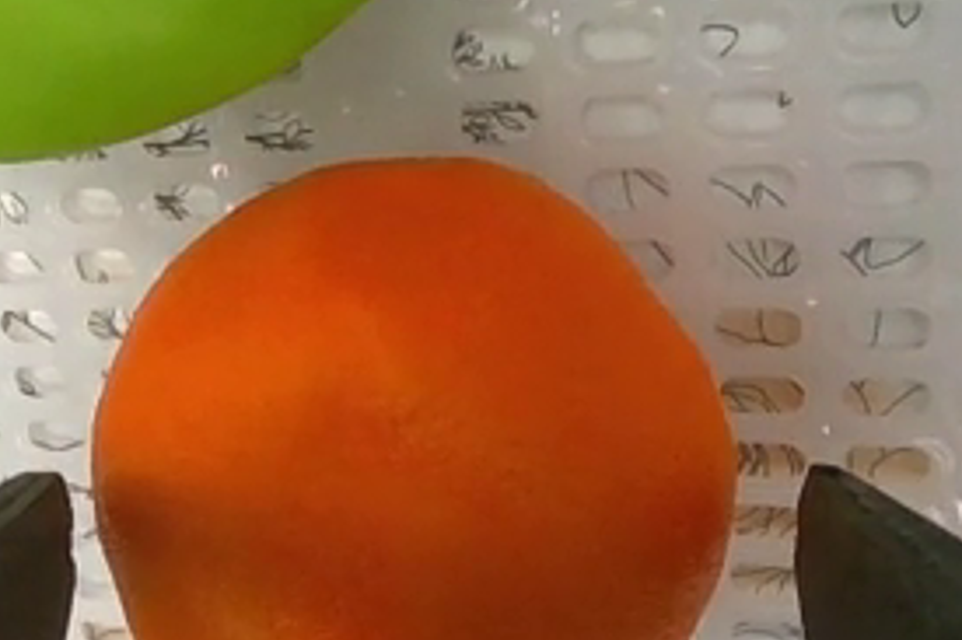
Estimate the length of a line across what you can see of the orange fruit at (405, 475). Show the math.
True size ≈ 6.7 cm
Edges: (127, 343), (699, 614)
Size in pixels = √((699 - 127)² + (614 - 343)²) = 633 px
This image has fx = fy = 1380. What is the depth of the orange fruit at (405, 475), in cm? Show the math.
Distance = focal length · true size / size in pixels = 1380 · 6.7 / 633 = 14.6 cm
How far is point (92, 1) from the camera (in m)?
0.140
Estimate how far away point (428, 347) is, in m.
0.135
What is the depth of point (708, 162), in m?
0.173
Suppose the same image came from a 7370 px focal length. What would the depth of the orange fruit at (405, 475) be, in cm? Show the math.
Distance = focal length · true size / size in pixels = 7370 · 6.7 / 633 = 78.0 cm
